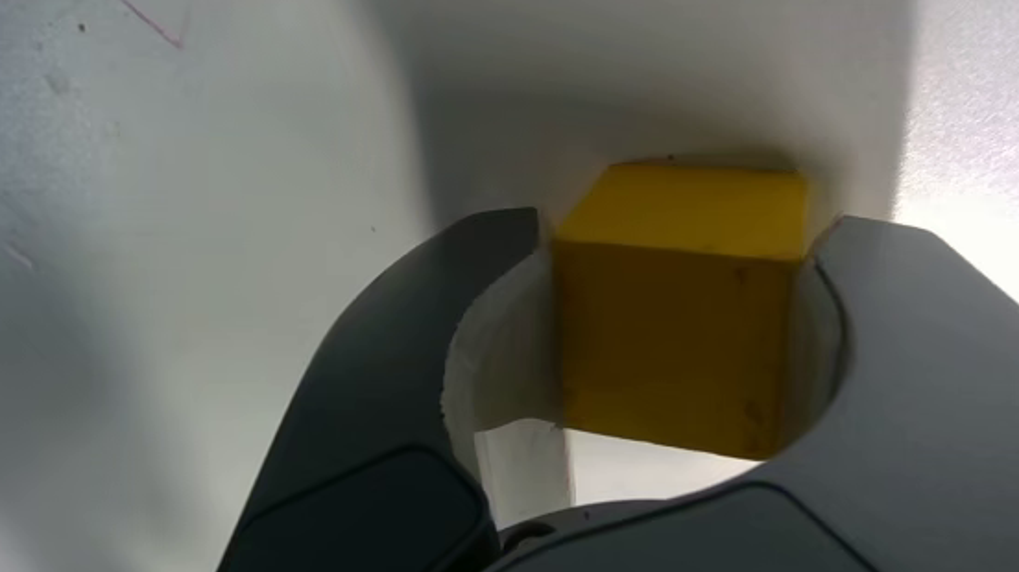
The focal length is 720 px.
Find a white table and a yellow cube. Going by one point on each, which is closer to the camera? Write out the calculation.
White table: at (196, 63), depth: about 16.3 cm
Yellow cube: at (678, 305), depth: about 10.9 cm
Comparison: 10.9 < 16.3
Closer: yellow cube
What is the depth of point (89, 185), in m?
0.192
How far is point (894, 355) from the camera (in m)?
0.076
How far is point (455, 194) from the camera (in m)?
0.158
